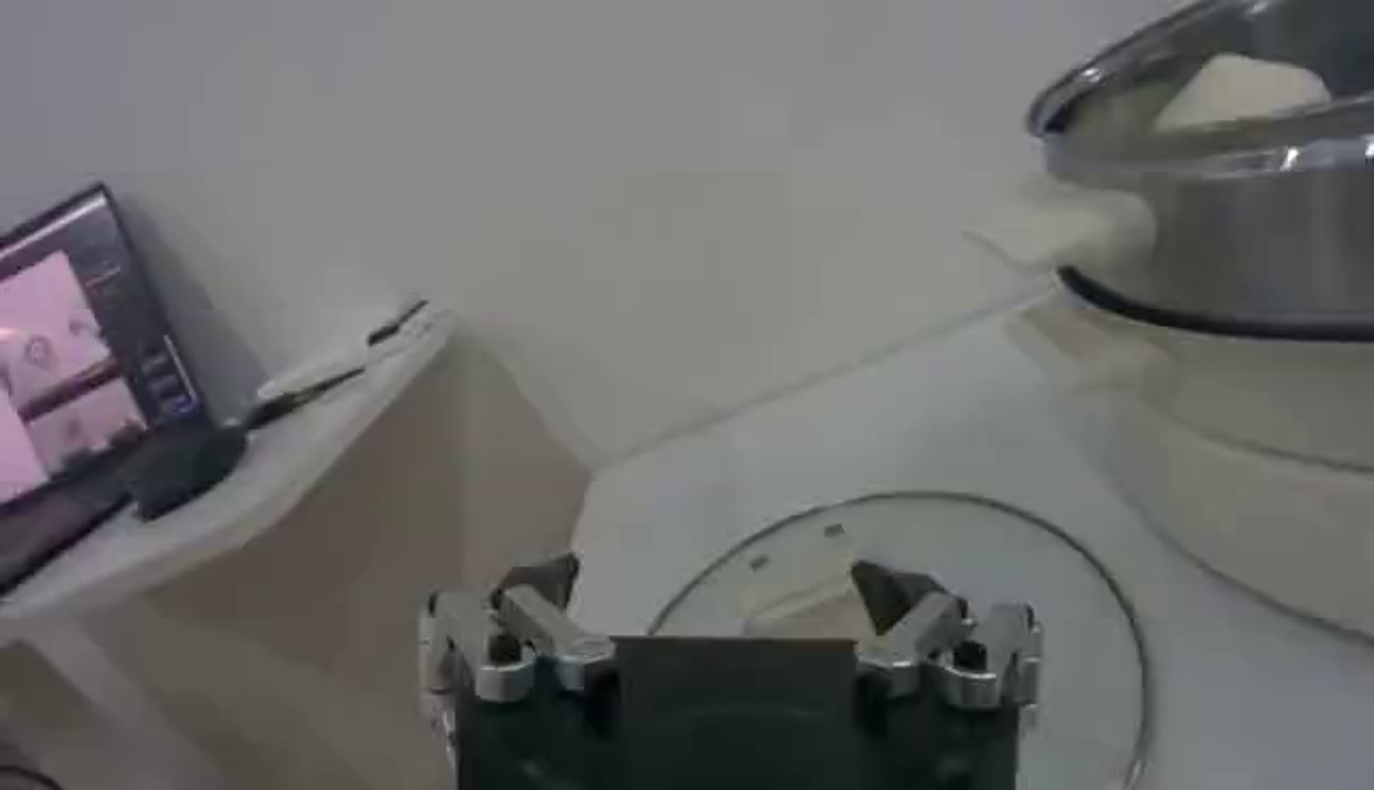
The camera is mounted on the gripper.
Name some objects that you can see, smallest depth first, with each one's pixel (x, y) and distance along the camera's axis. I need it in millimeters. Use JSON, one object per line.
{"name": "white electric steamer pot", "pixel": [1203, 217], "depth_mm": 239}
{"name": "glass pot lid", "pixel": [1091, 728], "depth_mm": 302}
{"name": "black laptop", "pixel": [91, 366], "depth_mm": 664}

